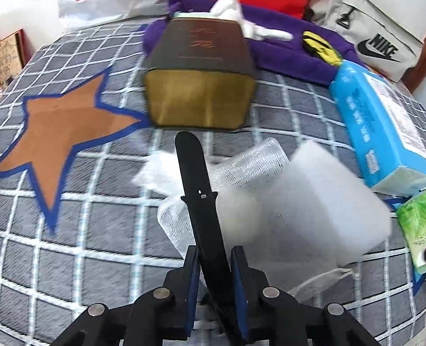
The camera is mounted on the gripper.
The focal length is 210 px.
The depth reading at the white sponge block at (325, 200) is 4 inches.
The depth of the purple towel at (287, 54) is 9 inches.
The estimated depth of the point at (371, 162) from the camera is 7 inches.
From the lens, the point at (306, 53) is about 11 inches away.
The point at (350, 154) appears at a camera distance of 8 inches.
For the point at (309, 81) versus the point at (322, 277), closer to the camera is the point at (322, 277).
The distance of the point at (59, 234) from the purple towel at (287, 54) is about 11 inches.
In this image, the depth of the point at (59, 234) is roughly 5 inches.
